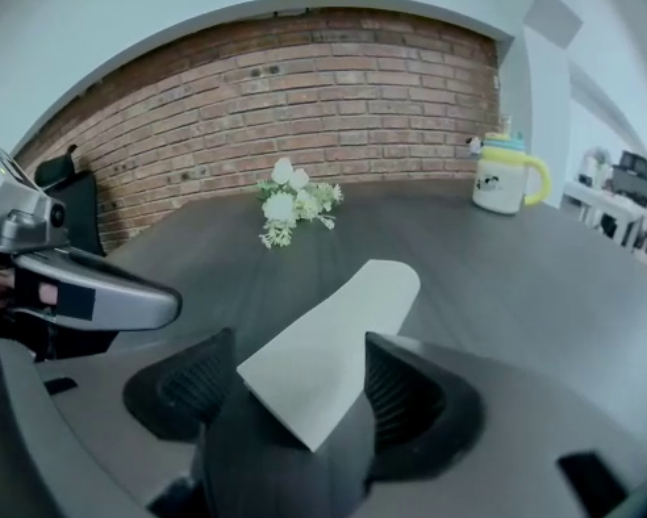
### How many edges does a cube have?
A cube has 12 edges.

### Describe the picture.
A black-jawed gripper is around a long off-white object at a dark table, with white flowers and a yellow-handled mug further back and a brick wall behind.

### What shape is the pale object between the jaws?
Long, with one rounded end

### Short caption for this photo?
Gripper over a dark tabletop

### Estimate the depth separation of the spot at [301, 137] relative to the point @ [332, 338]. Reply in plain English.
Roughly 53.6 cm.

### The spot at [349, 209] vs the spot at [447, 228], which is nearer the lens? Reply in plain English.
The spot at [447, 228] sits closer.

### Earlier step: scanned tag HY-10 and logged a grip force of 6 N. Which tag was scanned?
The scanned tag was HY-10.

